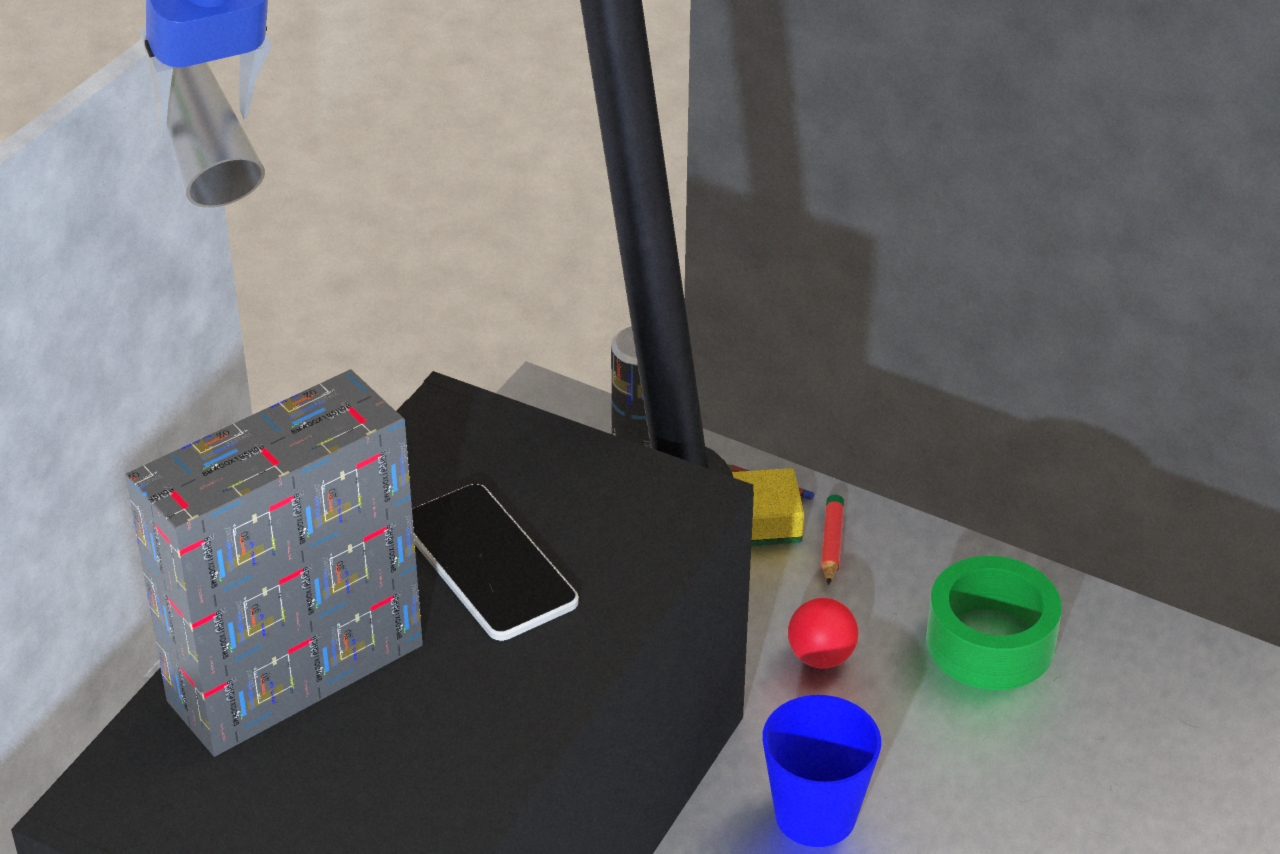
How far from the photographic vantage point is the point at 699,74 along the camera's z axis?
2.389 meters

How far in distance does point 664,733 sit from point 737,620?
0.119 meters

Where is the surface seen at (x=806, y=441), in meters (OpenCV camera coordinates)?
(0.178, 0.016, 2.614)

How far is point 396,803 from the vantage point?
1.552 meters

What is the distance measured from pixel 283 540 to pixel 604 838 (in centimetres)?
35.7

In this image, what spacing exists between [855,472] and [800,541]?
0.534 metres

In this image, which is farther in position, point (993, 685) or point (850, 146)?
point (850, 146)

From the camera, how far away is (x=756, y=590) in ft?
6.687

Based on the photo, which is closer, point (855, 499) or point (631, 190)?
point (631, 190)

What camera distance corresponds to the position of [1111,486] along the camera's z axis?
243.0 cm

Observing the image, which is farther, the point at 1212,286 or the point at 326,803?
the point at 1212,286

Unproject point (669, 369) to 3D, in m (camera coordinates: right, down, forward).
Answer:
(0.022, -0.042, 1.786)

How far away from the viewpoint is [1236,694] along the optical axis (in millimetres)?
1953

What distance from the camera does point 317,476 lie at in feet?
4.912

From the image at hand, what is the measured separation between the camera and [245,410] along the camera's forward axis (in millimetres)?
2536

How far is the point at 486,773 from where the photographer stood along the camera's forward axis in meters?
1.571

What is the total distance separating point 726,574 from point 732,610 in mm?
51
